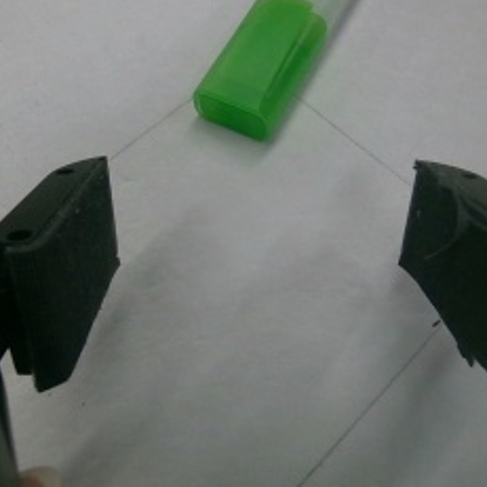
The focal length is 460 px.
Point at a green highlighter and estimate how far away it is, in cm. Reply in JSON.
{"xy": [262, 66], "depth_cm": 12.7}
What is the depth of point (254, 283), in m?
0.116
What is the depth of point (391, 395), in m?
0.104
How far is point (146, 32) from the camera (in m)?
0.151
